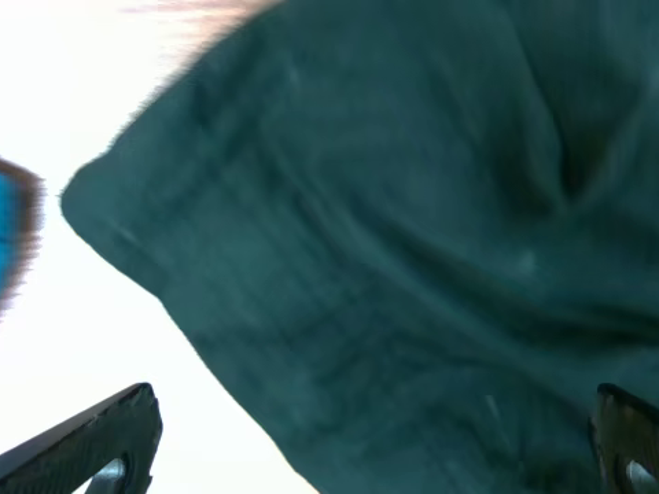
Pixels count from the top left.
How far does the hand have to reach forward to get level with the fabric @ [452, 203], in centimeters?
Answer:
8.6 centimeters forward.
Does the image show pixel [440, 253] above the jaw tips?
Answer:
Yes.
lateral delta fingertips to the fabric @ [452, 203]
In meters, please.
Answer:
About 0.028 meters right, I think.
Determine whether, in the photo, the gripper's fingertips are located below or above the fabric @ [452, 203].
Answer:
The gripper's fingertips appear below the fabric @ [452, 203] in the photo.
